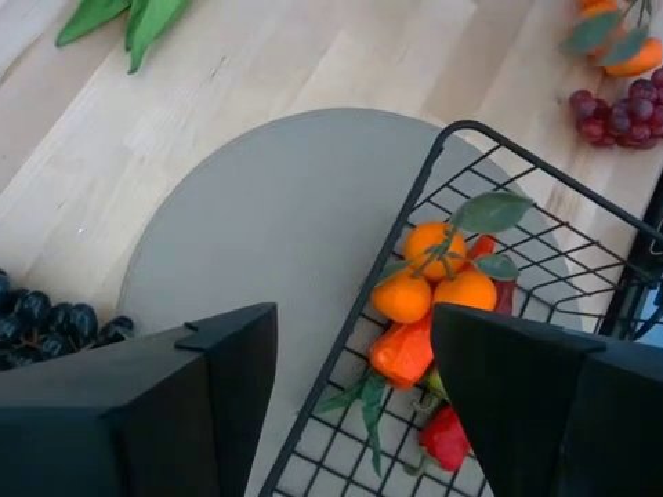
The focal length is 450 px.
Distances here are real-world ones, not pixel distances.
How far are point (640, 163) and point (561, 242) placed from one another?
0.128 metres

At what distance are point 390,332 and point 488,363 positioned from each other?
0.810ft

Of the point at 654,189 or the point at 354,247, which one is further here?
the point at 654,189

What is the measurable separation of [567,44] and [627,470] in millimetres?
497

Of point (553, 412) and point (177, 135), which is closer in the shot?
point (553, 412)

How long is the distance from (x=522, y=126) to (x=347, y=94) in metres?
0.171

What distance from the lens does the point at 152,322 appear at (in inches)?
12.53

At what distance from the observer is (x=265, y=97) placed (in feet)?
1.208

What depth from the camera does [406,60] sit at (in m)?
0.406

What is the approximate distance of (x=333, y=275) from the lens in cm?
35.8

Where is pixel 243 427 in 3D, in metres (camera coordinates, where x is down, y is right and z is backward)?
(0.032, -0.016, -0.079)

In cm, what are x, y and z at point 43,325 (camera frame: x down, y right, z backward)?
(4.9, -18.3, -27.4)

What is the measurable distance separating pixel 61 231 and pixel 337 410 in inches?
9.62

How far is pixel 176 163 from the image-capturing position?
34.2cm

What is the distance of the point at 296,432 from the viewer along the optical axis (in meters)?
0.212

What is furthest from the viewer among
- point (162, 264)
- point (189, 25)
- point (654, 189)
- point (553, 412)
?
point (654, 189)

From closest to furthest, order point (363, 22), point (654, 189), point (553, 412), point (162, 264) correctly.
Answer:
point (553, 412) → point (162, 264) → point (363, 22) → point (654, 189)

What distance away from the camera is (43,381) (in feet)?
0.156

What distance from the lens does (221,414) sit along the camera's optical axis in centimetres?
6.7

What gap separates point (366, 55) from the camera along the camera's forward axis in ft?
1.301

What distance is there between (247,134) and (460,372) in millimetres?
303

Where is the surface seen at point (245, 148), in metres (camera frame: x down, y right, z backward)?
(-0.080, -0.070, -0.356)

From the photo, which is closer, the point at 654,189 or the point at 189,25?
the point at 189,25
